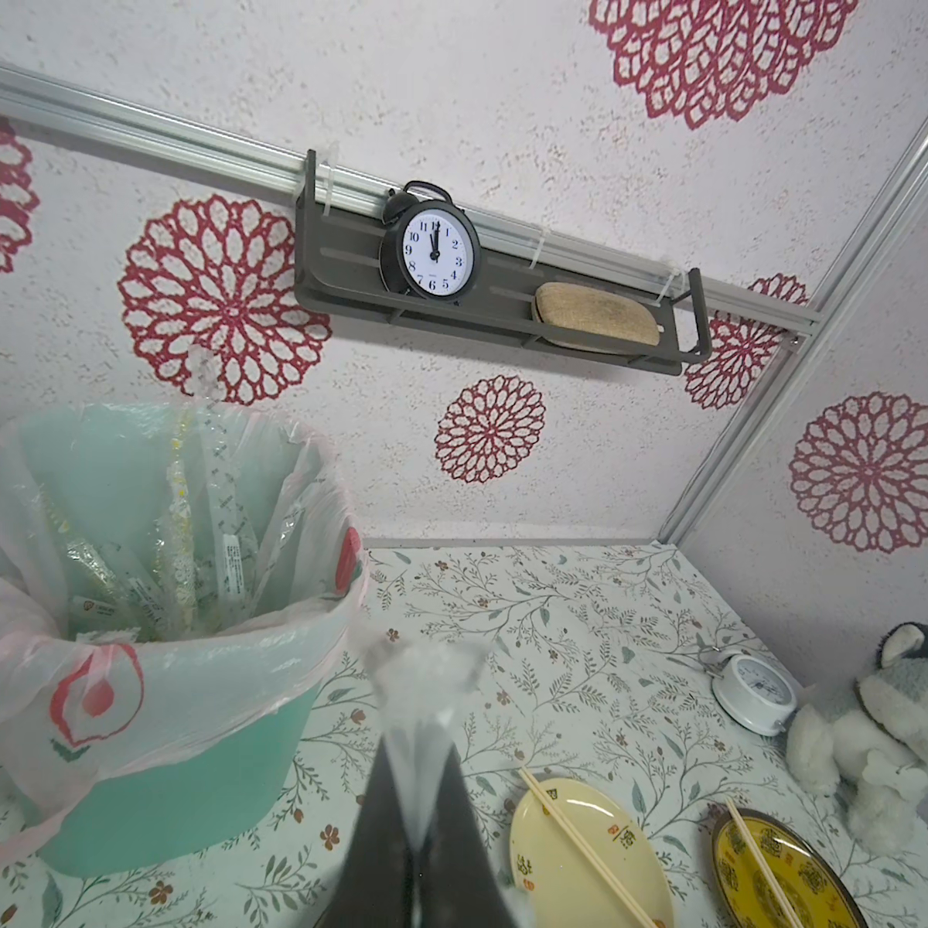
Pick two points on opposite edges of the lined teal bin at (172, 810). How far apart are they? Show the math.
Physical size ≈ 18.7 cm
Opposite edges: (46, 862), (294, 753)
Size in pixels = √((294 − 46)² + (862 − 753)²) = 271 px
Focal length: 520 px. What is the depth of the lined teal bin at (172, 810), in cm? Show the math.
Depth = focal length × physical size ÷ size in pixels = 520 × 18.7 ÷ 271 = 35.9 cm
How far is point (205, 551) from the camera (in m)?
0.400
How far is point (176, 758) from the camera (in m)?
0.251
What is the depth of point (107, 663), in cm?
22.7
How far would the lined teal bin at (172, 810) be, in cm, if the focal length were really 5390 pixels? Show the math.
Depth = focal length × physical size ÷ size in pixels = 5390 × 18.7 ÷ 271 = 371.9 cm
